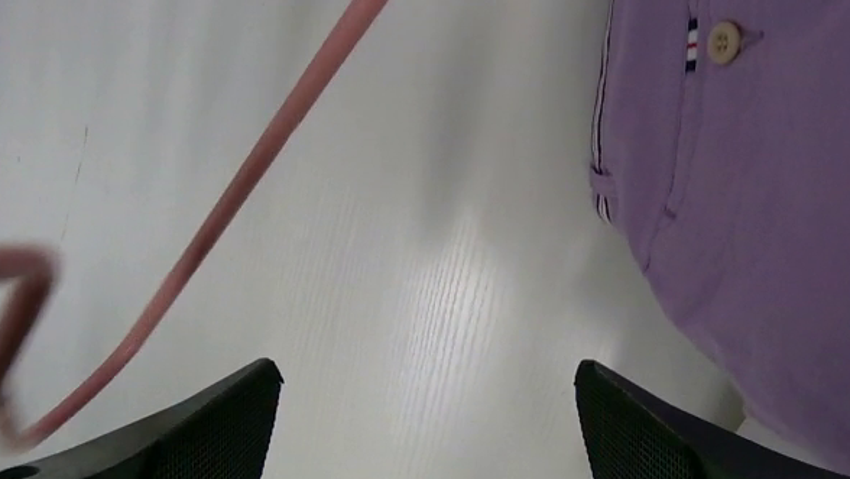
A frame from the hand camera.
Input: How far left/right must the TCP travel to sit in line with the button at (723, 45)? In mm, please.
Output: 110 millimetres to the right.
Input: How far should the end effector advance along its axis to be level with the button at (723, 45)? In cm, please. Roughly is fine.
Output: 12 centimetres.
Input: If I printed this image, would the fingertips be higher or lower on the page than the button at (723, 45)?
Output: Lower.
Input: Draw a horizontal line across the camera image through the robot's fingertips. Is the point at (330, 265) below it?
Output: No.
